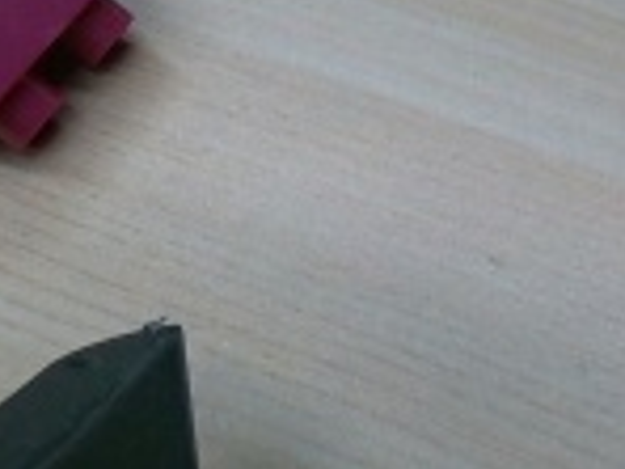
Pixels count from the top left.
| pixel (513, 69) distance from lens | 13.1 centimeters |
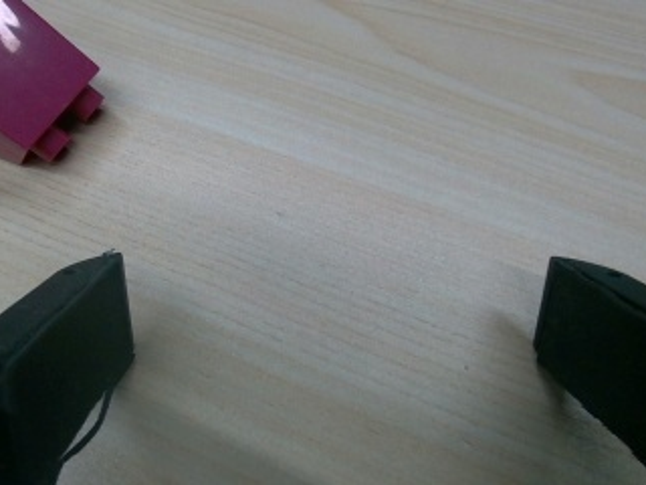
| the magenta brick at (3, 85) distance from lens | 10.1 centimeters |
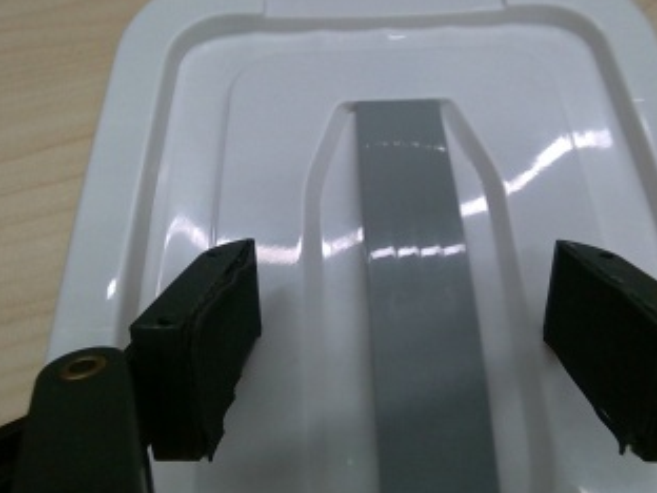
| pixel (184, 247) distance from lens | 12.4 centimeters |
